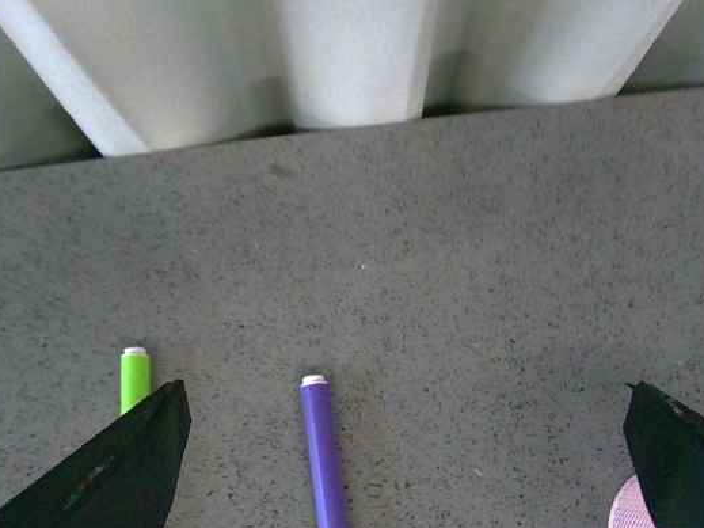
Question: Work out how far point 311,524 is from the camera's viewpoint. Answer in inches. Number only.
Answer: 11.0

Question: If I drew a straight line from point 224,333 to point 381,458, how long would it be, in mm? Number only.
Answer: 115

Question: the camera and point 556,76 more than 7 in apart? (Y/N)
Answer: Y

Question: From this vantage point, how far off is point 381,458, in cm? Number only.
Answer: 29.3

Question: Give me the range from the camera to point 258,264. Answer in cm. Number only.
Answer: 33.2

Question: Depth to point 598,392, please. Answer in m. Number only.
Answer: 0.308

